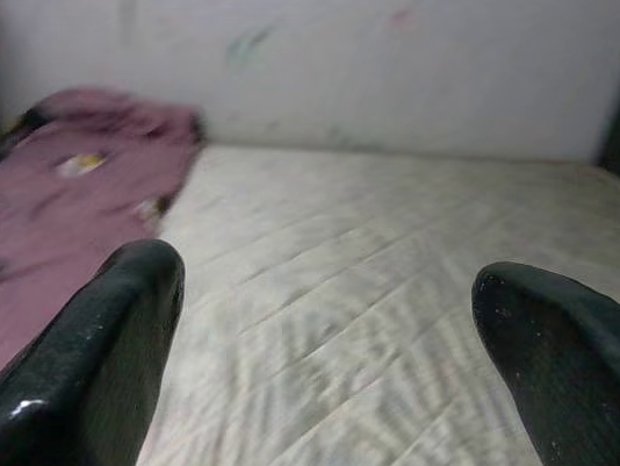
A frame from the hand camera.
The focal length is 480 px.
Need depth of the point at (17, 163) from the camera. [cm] 109.3 cm
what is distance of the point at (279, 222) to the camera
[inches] 39.4 in
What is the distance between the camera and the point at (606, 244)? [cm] 105.1 cm
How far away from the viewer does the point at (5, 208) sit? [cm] 91.5 cm
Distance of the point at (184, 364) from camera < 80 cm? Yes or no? yes
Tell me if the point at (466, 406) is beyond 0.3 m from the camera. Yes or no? yes
